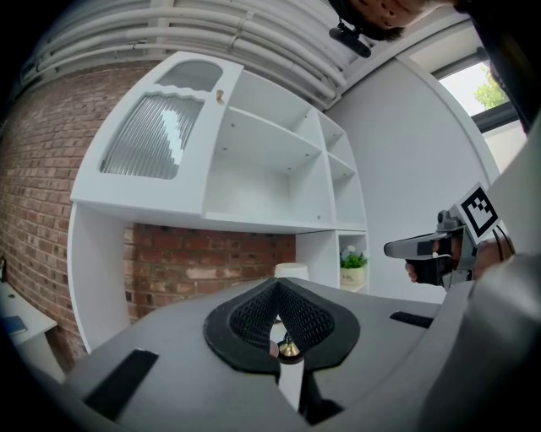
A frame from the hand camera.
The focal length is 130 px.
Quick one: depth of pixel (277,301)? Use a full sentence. In this image, the depth of pixel (277,301) is roughly 9.9 centimetres.
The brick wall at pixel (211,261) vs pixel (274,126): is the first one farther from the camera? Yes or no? Yes.
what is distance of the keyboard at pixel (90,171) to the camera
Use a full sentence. This image doesn't seem to have a keyboard in it.
